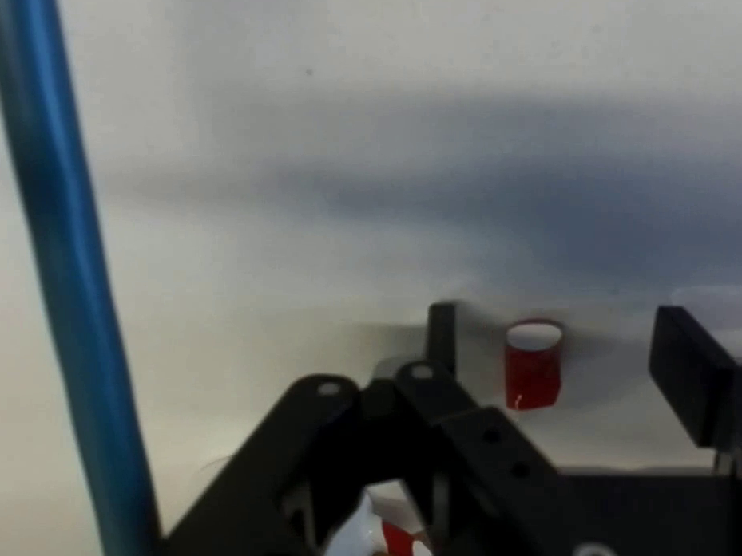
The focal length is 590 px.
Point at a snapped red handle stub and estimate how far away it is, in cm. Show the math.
Position in the image: (532, 337)
Opposite edges: (534, 319), (534, 408)
Span in the image = 408 - 319 = 89 px
Real span ≈ 2.8 cm
Distance from the camera = focal length · real span / span in the image = 590 · 2.8 / 89 = 18.6 cm
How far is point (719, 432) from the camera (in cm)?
12.8
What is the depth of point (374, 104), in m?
0.132
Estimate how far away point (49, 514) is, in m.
0.247
